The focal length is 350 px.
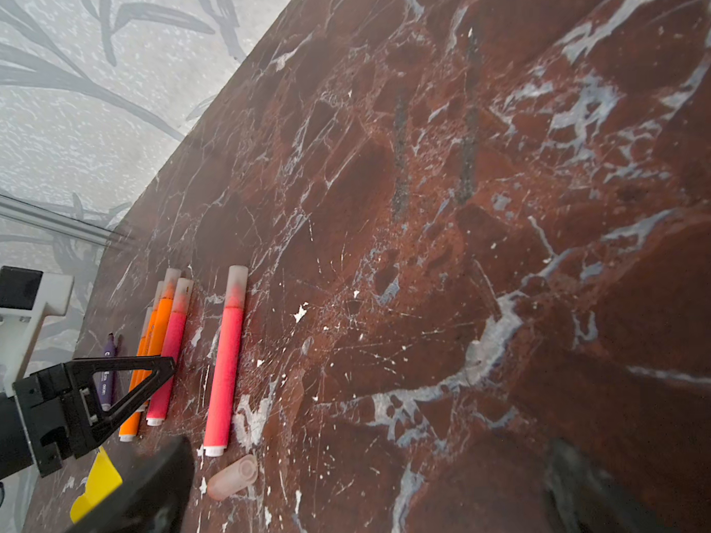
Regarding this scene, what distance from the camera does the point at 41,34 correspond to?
484 millimetres

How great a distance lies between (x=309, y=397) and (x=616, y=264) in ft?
0.545

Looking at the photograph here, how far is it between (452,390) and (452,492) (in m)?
0.035

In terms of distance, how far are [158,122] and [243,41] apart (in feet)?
0.734

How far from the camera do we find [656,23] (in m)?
0.132

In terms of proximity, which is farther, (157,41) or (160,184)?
(160,184)

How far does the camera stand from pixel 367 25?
0.924 ft

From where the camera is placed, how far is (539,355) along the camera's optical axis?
0.130 meters

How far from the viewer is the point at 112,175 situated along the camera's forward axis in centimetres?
70.8

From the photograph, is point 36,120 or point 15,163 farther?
point 15,163

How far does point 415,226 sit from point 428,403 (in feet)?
0.276

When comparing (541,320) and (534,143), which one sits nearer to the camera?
(541,320)

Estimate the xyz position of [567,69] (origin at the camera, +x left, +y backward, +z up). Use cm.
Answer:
(-9.6, -15.2, 8.4)

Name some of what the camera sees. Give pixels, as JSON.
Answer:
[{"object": "purple pen", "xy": [107, 392]}]

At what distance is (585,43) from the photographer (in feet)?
0.491

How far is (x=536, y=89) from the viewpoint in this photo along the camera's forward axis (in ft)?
0.526

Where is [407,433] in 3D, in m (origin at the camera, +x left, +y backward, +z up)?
(-0.024, -0.159, -0.070)

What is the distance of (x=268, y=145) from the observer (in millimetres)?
351
